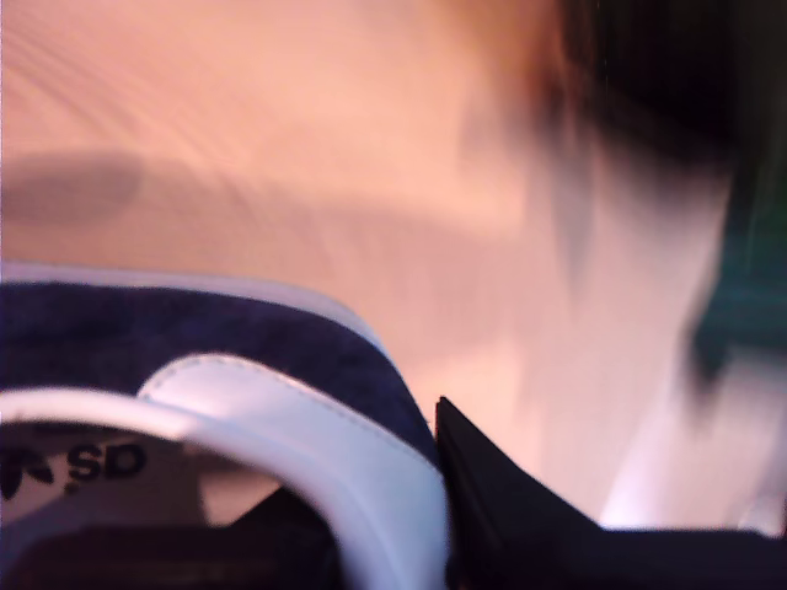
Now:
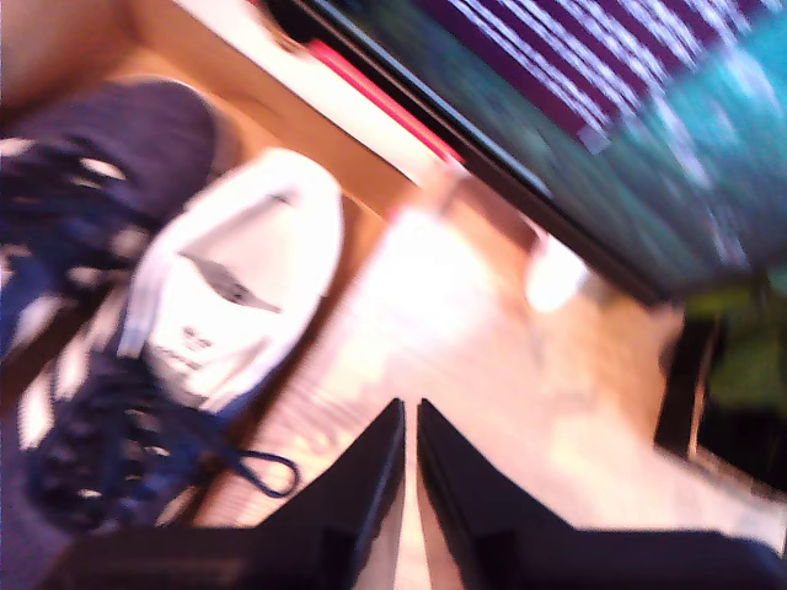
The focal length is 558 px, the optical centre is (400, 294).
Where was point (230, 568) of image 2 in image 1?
on the gripper
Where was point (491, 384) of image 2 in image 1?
[283, 33]
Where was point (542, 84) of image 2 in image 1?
out of view
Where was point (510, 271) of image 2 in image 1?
out of view
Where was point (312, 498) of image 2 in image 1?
on the gripper
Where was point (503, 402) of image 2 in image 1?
[303, 61]
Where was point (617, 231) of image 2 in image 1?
out of view
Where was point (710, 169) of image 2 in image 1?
out of view
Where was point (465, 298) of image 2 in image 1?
out of view
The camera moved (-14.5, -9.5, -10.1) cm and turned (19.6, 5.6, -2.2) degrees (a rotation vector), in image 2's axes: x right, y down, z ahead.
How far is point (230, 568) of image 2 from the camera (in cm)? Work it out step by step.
Same point in image 1: it moves with the camera, so can't triangulate
Estimated depth: about 5.3 cm
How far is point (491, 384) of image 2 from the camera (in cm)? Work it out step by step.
Same point in image 1: (283, 33)
Lens distortion: small
With the camera's turn undone = (283, 33) rotated by (-19.6, -5.6, 2.2) degrees = (244, 232)
Disparity in x = 244 - 491 = -247 px
Pixels from centre = 244 - 400 = -156 px
Depth = (focal length * move right - pixels from centre * move ahead) / disparity = (558 * (-14.5) - (-156) * (-10.1)) / (-247) = (-8091 - 1575.6) / (-247) = -9666.6 / (-247) = 39.1 cm
